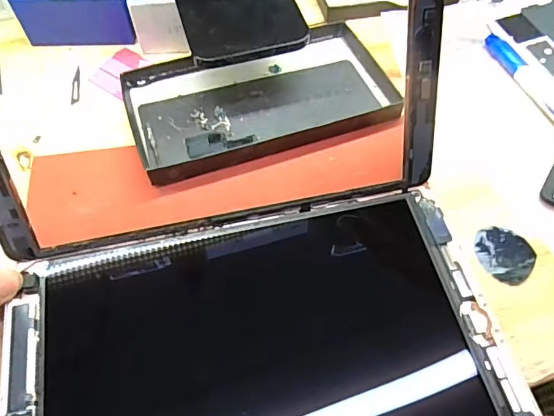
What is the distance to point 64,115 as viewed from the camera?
1.094 feet

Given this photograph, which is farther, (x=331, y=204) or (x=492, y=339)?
(x=331, y=204)

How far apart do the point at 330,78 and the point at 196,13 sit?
0.337 feet

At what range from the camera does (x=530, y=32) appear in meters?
0.372

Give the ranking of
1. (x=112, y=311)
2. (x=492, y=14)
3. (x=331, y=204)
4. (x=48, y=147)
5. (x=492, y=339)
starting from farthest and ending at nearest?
(x=112, y=311) → (x=492, y=14) → (x=48, y=147) → (x=331, y=204) → (x=492, y=339)

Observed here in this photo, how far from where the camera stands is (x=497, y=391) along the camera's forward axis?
0.236 m

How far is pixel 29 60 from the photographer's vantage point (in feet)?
1.172

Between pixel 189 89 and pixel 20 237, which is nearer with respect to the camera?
pixel 20 237

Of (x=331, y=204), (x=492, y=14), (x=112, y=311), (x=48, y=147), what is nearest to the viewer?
(x=331, y=204)

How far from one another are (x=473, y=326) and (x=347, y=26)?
0.762 ft

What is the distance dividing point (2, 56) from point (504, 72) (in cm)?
37.5

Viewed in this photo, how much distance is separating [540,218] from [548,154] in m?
0.051

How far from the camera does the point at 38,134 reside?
324 mm

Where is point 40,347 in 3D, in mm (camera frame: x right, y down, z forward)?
(-121, 71, 242)

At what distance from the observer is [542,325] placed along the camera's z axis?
0.875 ft

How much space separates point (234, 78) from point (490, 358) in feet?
0.792

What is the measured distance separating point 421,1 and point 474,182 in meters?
0.127

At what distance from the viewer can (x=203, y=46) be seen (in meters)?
0.293

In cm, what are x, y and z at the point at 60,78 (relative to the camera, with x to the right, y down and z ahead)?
(-16.0, -9.5, 34.8)

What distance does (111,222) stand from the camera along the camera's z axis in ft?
0.931

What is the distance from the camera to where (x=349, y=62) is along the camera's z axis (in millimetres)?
354

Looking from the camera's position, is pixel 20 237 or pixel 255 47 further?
pixel 255 47

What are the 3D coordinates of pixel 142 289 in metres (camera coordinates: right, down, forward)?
(-0.173, 0.104, 0.609)
